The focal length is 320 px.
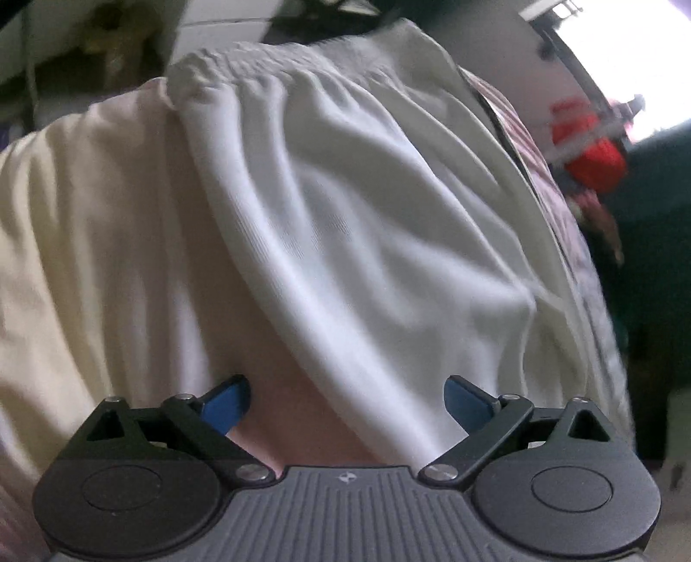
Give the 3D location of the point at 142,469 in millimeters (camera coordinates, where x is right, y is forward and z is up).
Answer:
(-45, 51, -37)

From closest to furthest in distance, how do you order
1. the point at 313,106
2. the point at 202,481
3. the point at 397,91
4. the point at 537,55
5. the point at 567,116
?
the point at 202,481 → the point at 313,106 → the point at 397,91 → the point at 567,116 → the point at 537,55

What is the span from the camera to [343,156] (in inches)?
7.54

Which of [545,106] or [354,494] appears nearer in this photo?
[354,494]

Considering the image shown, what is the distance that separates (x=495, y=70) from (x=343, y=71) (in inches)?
62.98

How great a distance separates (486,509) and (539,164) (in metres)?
0.668

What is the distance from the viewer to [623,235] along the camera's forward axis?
1130 mm

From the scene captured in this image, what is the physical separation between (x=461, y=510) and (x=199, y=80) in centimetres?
23.2

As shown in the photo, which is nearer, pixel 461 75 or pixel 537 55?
pixel 461 75

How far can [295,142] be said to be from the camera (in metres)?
0.183

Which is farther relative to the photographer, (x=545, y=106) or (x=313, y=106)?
(x=545, y=106)

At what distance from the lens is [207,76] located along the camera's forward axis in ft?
0.494

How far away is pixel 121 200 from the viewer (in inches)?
5.31

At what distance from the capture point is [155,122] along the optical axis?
15.0 centimetres

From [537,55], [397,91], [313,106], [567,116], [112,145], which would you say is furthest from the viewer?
[537,55]

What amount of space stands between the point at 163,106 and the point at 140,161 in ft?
0.162

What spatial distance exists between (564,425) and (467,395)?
4.7 centimetres

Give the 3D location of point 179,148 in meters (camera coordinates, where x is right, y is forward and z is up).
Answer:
(-0.103, 0.154, 0.089)

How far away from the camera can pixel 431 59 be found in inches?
12.27

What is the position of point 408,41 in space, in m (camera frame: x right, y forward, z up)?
(0.067, 0.285, 0.306)

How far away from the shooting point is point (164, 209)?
0.149m

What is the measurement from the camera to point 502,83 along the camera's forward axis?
1.246 m

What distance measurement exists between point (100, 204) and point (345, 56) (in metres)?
0.239
